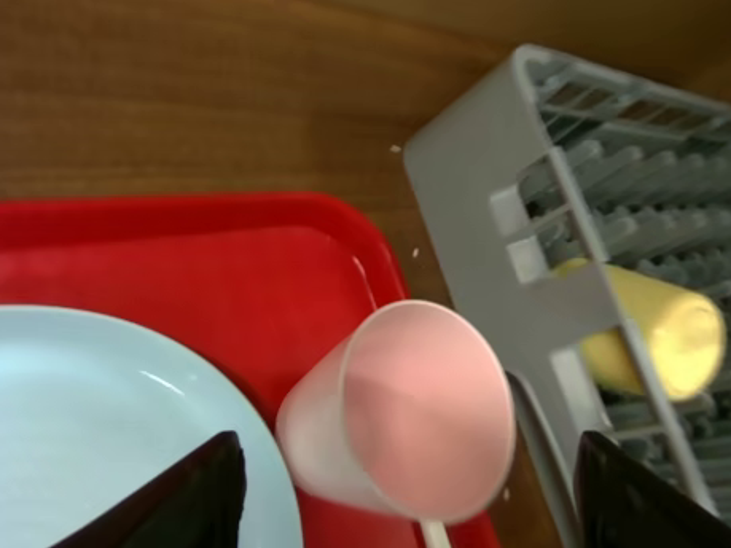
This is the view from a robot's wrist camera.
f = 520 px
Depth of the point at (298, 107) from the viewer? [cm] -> The depth is 32.0 centimeters.
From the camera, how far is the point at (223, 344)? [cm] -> 23.9 centimeters.
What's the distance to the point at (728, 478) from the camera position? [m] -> 0.360 meters or so.
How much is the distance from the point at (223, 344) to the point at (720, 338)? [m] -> approx 0.245 meters
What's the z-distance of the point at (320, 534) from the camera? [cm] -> Somewhere near 22.7 centimeters.
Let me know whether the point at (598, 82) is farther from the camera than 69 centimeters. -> no
